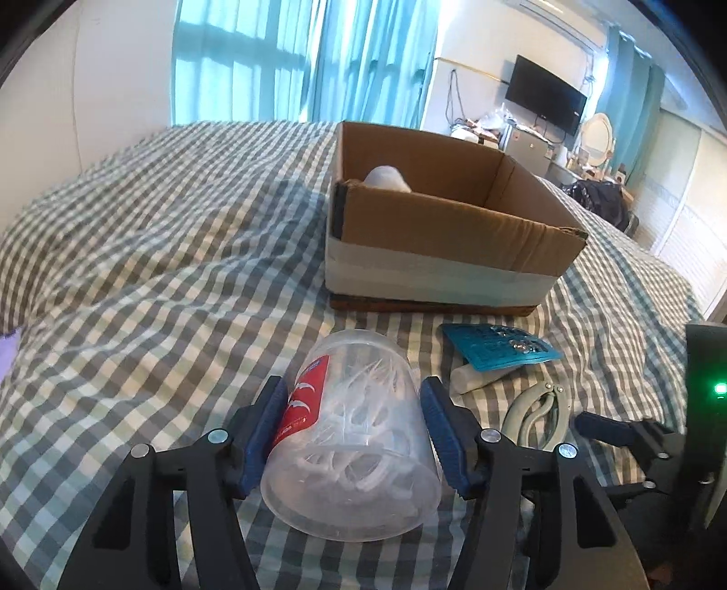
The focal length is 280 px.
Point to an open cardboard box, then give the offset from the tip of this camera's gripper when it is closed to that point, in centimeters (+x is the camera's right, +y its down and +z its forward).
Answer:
[450, 227], offset (6.3, -8.9, 3.6)

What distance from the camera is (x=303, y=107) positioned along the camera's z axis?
5.715 ft

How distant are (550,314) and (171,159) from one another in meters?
0.627

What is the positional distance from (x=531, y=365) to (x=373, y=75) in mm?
2365

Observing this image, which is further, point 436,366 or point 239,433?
point 436,366

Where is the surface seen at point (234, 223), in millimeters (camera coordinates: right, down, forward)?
(-123, -92, 263)

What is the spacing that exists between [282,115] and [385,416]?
185.2 cm

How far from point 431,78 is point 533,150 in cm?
92.6

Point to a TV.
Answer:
(545, 97)

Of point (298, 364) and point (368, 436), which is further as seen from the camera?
point (298, 364)

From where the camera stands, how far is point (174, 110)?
0.557 metres

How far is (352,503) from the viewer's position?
0.075m

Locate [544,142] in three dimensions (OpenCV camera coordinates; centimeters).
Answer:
(135.0, -119.7, 135.7)

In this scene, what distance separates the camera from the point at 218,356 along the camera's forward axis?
6.42 inches

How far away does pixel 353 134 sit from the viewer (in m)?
0.274

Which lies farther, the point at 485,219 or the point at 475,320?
the point at 475,320

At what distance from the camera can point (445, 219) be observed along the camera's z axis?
0.163 metres

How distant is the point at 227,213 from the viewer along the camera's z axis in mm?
262

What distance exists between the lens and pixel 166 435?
11.9cm
